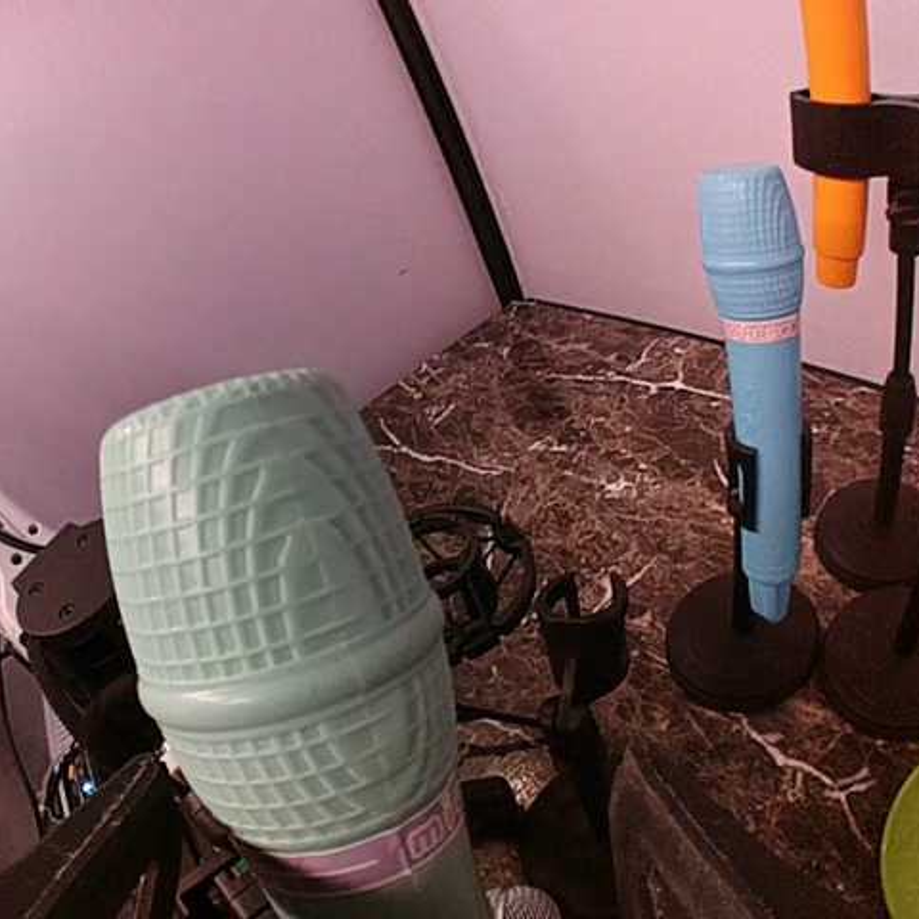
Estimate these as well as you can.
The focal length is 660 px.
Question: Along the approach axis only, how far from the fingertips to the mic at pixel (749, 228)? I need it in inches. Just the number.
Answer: 6.7

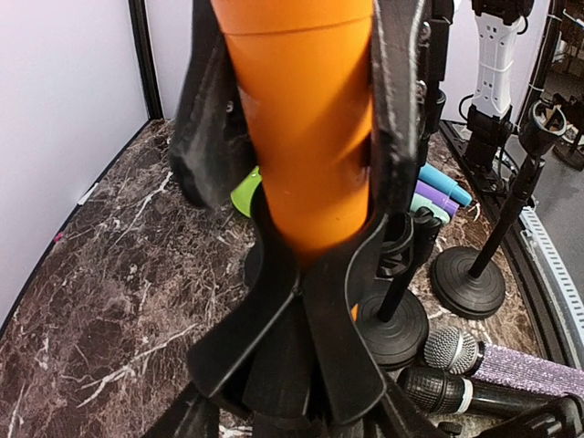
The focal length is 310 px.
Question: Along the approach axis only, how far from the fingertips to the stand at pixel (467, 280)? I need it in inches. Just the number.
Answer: 8.7

